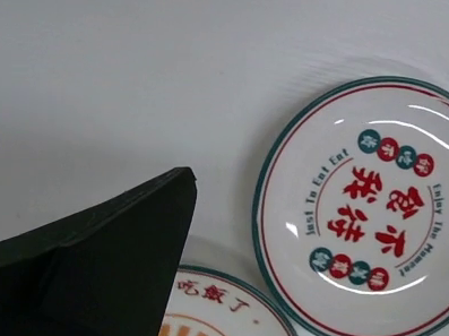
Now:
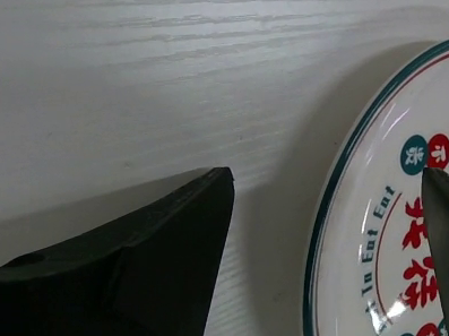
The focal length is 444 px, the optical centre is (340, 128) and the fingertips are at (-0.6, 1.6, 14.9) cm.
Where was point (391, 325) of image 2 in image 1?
[319, 235]
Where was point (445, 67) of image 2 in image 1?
[407, 94]
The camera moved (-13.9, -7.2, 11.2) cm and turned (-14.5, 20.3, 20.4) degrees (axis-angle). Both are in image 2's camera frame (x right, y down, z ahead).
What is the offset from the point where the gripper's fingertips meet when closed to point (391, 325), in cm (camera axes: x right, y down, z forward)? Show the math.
In image 1: (319, 235)
Lens distortion: small
Without the rotation = (319, 235) rotated by (14.5, -20.3, -20.4) degrees = (179, 155)
Disparity in x = 179 - 391 = -212 px
Pixels from centre = 179 - 340 = -161 px
Depth = (focal length * move right - pixels from centre * move ahead) / disparity = (444 * (-13.9) - (-161) * 11.2) / (-212) = (-6171.6 - (-1803.2)) / (-212) = -4368.4 / (-212) = 20.6 cm
Right of the camera = (x - centre x) * depth / focal length = (391 - 340) * 20.6 / 444 = 2.4 cm
Down from the camera = (y - centre y) * depth / focal length = (325 - 128) * 20.6 / 444 = 9.1 cm
From the fingertips = (right, down, depth) - fingertips = (2.4, 9.1, 20.6) - (-0.6, 1.6, 14.9) = (3.0, 7.5, 5.7) cm
Is that point where the fingertips would close? no
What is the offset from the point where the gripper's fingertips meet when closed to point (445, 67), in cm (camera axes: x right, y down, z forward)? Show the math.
In image 1: (407, 94)
Lens distortion: small
Without the rotation = (407, 94) rotated by (14.5, -20.3, -20.4) degrees = (211, -18)
Disparity in x = 211 - 445 = -234 px
Pixels from centre = 211 - 340 = -129 px
Depth = (focal length * move right - pixels from centre * move ahead) / disparity = (444 * (-13.9) - (-129) * 11.2) / (-234) = (-6171.6 - (-1444.8)) / (-234) = -4726.8 / (-234) = 20.2 cm
Right of the camera = (x - centre x) * depth / focal length = (445 - 340) * 20.2 / 444 = 4.8 cm
Down from the camera = (y - centre y) * depth / focal length = (67 - 128) * 20.2 / 444 = -2.8 cm
From the fingertips = (right, down, depth) - fingertips = (4.8, -2.8, 20.2) - (-0.6, 1.6, 14.9) = (5.4, -4.4, 5.3) cm
Is that point where the fingertips would close? no
